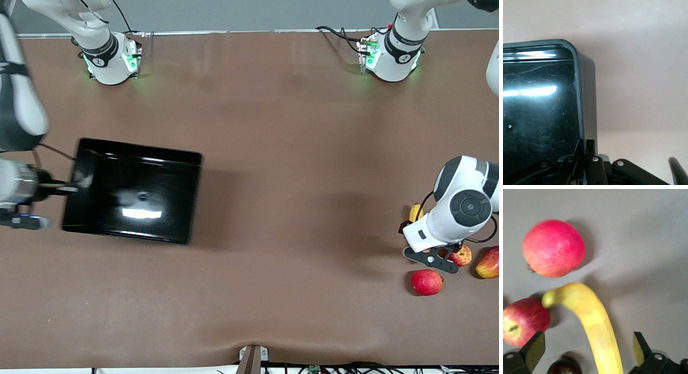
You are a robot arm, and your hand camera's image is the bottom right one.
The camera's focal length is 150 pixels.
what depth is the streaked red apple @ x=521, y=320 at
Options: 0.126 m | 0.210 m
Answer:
0.210 m
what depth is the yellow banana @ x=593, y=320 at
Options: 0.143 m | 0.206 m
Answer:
0.206 m
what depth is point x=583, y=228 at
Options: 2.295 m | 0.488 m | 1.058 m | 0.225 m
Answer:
0.225 m
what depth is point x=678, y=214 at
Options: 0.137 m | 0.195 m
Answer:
0.195 m
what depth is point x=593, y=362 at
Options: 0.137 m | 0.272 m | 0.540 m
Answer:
0.272 m
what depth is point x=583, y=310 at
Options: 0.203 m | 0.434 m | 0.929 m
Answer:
0.203 m
